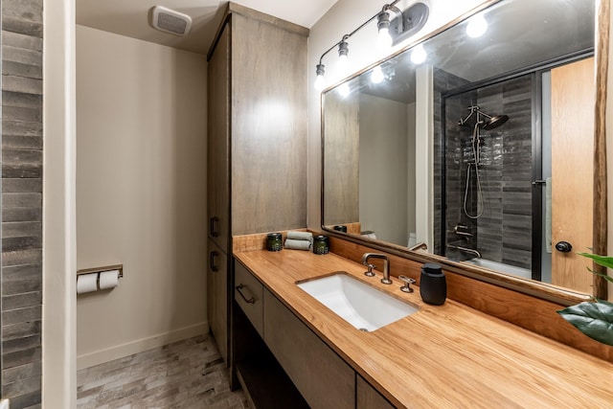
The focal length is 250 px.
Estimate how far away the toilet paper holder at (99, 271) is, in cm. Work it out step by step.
Edges: (76, 270), (123, 270)
Real size: about 34.0 cm
Apparent size = 123 - 76 = 47 px
Depth = focal length * real size / apparent size = 250 * 34.0 / 47 = 180.9 cm
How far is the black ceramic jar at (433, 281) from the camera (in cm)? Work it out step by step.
Edges: (433, 262), (433, 305)
Real size: about 15.1 cm
Apparent size = 305 - 262 = 43 px
Depth = focal length * real size / apparent size = 250 * 15.1 / 43 = 87.8 cm
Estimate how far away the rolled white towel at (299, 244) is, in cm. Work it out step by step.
Edges: (284, 243), (310, 245)
Real size: about 17.7 cm
Apparent size = sqrt((310 - 284)^2 + (245 - 243)^2) = 26 px
Depth = focal length * real size / apparent size = 250 * 17.7 / 26 = 170.2 cm
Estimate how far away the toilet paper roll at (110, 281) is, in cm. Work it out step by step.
Edges: (98, 279), (118, 279)
Real size: about 14.5 cm
Apparent size = 118 - 98 = 20 px
Depth = focal length * real size / apparent size = 250 * 14.5 / 20 = 181.2 cm
